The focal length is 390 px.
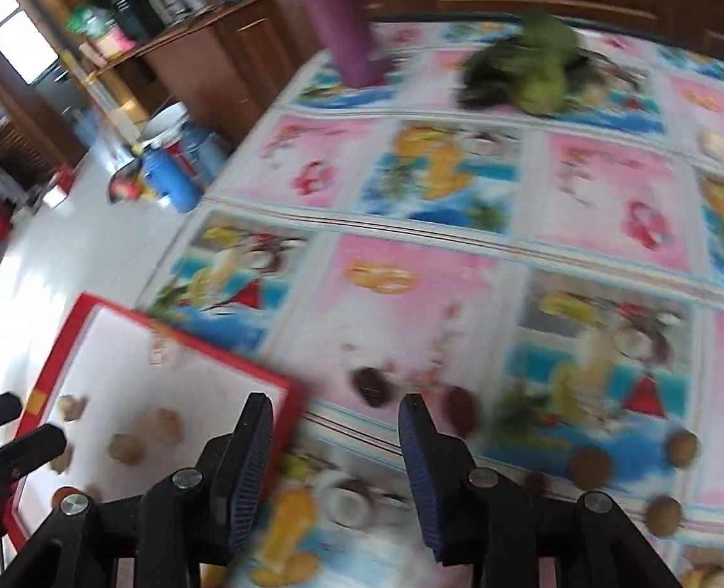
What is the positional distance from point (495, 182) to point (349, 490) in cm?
24.5

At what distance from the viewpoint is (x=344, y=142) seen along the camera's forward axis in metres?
0.370

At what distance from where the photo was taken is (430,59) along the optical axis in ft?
1.353

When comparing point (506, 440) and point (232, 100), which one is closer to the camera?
point (506, 440)

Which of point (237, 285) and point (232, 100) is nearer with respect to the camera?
point (237, 285)

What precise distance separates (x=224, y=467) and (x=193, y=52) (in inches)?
61.35

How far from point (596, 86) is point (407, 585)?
462 millimetres

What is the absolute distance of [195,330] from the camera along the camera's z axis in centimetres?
29.6

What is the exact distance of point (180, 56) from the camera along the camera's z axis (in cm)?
119.8

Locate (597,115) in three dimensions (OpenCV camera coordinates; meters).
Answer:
(0.229, -0.170, 0.300)

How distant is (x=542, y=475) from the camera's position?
0.598ft

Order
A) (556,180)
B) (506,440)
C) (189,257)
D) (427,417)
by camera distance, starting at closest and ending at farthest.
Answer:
(427,417), (506,440), (556,180), (189,257)

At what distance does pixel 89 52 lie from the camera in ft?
4.096

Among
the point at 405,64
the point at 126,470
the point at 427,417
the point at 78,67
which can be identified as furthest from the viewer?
the point at 78,67

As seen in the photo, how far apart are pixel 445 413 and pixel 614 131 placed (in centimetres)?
29.4

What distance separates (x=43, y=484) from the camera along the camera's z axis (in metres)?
0.244

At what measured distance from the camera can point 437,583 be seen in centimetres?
16.6

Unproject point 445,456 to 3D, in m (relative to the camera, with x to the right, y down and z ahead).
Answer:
(0.022, 0.041, 0.091)

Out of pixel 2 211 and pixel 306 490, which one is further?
pixel 2 211

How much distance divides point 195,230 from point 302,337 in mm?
167

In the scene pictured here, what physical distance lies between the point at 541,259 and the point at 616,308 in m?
0.062

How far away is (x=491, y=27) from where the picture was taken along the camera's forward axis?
415 millimetres

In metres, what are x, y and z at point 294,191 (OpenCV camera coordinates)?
(-0.061, -0.095, 0.352)
